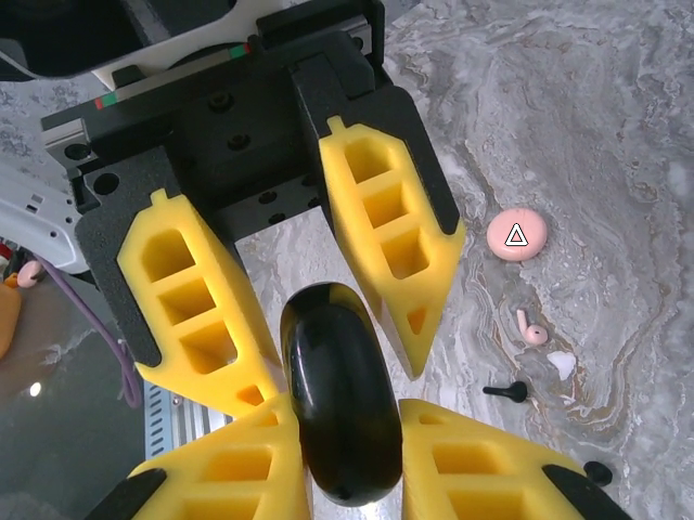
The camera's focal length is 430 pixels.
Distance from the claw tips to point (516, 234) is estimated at 0.309 m.
